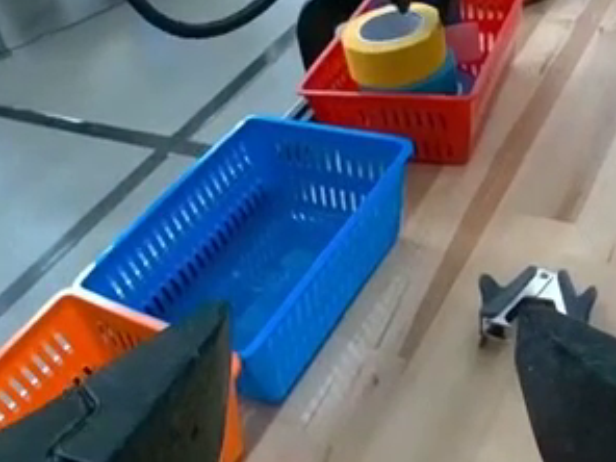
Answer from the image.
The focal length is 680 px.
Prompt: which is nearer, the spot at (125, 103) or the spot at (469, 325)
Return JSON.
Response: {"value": "spot at (469, 325)"}

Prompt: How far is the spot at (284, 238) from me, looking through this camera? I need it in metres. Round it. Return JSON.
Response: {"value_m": 0.40}

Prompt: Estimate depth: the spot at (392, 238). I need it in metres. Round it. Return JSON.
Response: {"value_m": 0.37}

